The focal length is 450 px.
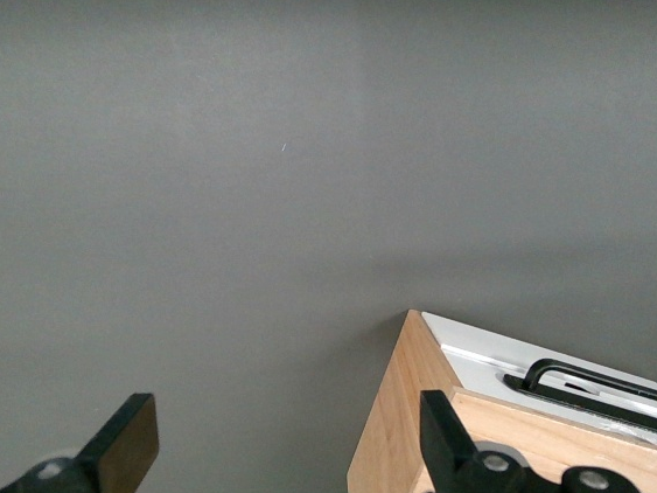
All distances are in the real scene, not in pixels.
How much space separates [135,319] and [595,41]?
64.5 centimetres

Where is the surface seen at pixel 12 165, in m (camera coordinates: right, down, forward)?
(-0.385, -0.099, 0.538)

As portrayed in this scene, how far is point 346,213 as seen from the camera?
0.55m

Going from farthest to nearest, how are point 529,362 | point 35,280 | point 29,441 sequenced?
point 29,441 > point 35,280 > point 529,362

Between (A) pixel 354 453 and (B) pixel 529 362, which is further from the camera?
(A) pixel 354 453

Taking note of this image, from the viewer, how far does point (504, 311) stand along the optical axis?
0.58 meters

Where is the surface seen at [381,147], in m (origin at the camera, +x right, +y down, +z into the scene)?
(0.062, -0.117, 0.538)

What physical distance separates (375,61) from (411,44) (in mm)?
44

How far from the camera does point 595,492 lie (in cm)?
9.3

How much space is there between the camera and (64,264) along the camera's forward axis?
0.56 meters

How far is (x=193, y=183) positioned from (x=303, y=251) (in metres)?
0.16

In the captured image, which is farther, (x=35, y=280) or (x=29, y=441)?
(x=29, y=441)

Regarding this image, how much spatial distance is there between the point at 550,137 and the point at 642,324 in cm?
27.3

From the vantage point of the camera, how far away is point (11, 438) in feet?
2.02

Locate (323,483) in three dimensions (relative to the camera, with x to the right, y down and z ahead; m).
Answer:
(-0.007, 0.333, 0.631)

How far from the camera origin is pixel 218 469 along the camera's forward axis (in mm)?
626

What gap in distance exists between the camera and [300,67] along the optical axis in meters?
0.52

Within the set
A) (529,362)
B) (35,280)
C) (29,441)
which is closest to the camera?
(529,362)

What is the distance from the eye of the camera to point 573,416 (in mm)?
404

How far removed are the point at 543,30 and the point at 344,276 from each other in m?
0.36

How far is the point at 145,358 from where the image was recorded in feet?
1.94

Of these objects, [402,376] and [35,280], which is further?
[35,280]

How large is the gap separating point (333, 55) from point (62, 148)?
34.1 centimetres
